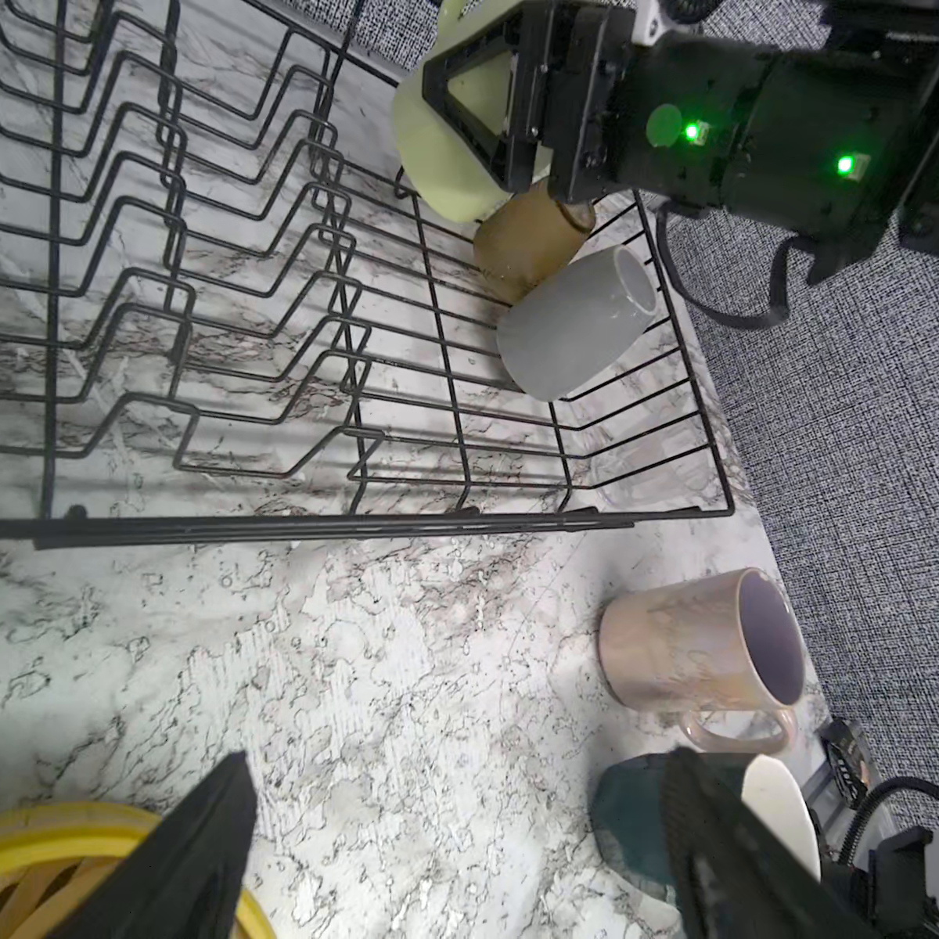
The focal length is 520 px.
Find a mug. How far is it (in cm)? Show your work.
Location: (700, 647)
Edge pixels: (613, 692), (803, 650)
Span in the image = √((803 - 613)² + (692 - 650)²) = 195 px
Real span ≈ 13.4 cm
Distance from the camera = focal length · real span / span in the image = 520 · 13.4 / 195 = 35.7 cm
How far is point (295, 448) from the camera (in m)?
0.31
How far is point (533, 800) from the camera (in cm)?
33.6
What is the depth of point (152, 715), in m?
0.23
